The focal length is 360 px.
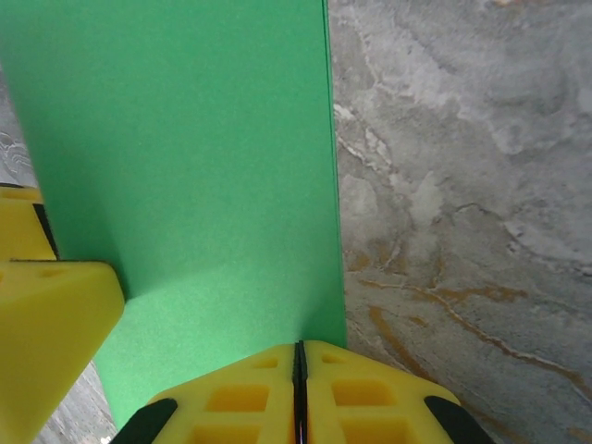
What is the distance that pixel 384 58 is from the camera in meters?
0.065

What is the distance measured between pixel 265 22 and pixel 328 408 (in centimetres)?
7.4

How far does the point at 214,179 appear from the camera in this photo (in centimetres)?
8.7

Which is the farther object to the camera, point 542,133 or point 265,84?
point 265,84

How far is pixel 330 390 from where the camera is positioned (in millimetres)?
67

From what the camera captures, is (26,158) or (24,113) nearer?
(24,113)

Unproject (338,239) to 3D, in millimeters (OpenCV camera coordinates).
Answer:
(9, 4, 80)

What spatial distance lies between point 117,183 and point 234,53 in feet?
0.155

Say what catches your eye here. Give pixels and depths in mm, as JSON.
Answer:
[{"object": "grey veined marble tabletop", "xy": [462, 185], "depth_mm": 63}, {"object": "thin bright green paper sheet", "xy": [184, 139], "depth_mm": 87}]

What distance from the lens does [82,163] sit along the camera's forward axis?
9.5cm

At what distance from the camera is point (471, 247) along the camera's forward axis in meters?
0.065

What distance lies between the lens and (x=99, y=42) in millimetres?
88

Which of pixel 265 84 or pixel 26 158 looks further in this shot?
pixel 26 158

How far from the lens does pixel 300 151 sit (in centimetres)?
7.8

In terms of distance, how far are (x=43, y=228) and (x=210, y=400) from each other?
9.9cm

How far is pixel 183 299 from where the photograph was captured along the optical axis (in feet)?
0.333

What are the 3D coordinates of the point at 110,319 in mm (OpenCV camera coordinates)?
(-49, 26, 95)

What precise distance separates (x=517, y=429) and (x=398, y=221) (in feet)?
0.150
